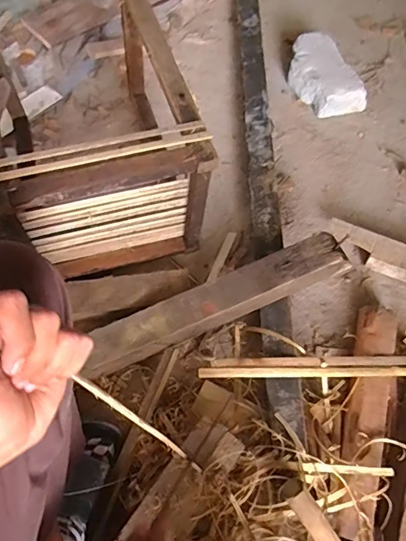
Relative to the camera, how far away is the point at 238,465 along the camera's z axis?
2.081 ft

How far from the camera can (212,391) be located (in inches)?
29.27

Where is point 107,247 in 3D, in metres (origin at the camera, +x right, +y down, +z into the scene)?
(-0.170, -0.040, 0.827)

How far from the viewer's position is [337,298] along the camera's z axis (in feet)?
2.777

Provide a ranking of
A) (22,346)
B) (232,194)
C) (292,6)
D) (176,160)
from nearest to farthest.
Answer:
(22,346) < (176,160) < (232,194) < (292,6)

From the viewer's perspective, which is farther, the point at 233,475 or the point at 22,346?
the point at 233,475

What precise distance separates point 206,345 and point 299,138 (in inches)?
20.76

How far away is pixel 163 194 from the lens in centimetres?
72.7

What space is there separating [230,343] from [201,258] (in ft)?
0.581

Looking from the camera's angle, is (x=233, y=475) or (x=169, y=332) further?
(x=169, y=332)

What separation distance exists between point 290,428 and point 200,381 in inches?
6.96

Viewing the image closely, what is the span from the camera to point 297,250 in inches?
30.15

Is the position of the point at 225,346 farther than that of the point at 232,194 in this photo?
No

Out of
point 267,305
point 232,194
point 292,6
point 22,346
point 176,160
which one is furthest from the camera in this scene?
point 292,6

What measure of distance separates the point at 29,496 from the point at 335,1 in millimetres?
1356

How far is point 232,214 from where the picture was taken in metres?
0.932

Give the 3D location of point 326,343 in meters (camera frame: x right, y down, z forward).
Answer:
(0.217, 0.129, 0.800)

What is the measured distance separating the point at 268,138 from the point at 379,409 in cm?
57.8

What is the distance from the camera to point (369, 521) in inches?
23.92

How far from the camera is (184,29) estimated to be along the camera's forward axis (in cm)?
122.4

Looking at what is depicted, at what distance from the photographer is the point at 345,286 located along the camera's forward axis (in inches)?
33.79

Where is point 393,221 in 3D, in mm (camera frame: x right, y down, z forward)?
(386, -98, 928)

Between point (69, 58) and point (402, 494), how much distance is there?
1118mm
